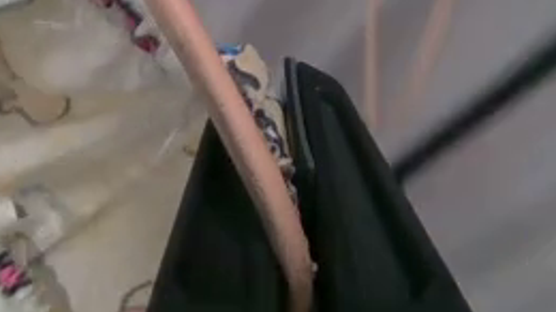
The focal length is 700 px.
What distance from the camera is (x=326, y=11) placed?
1.313 meters

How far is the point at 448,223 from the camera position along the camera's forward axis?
1.439 m

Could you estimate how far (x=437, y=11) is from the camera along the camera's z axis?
1.196 m

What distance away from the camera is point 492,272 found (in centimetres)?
143.7

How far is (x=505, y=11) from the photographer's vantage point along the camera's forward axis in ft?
3.723

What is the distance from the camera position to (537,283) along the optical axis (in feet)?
4.573

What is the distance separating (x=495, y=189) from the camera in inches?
52.72
